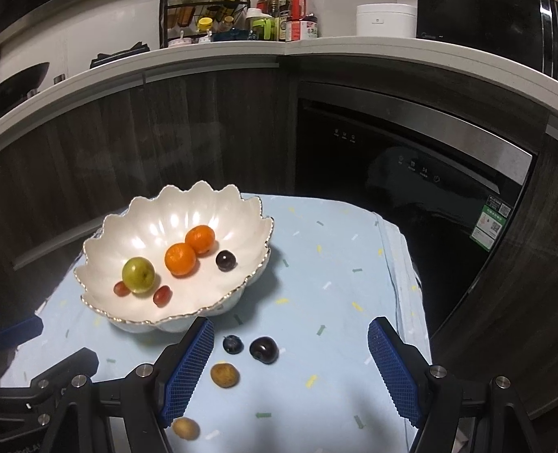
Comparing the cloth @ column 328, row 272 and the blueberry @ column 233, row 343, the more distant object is the cloth.
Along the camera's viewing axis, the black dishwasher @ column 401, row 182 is 44 centimetres out.
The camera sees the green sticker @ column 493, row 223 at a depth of 28 centimetres.
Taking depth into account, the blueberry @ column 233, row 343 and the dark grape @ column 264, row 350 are 4 centimetres apart.
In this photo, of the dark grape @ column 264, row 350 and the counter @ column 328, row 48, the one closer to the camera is the dark grape.
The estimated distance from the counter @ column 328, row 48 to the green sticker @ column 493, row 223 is 46 centimetres.
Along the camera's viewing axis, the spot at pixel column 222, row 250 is 34 centimetres out.
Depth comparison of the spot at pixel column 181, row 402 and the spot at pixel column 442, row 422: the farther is the spot at pixel column 181, row 402.
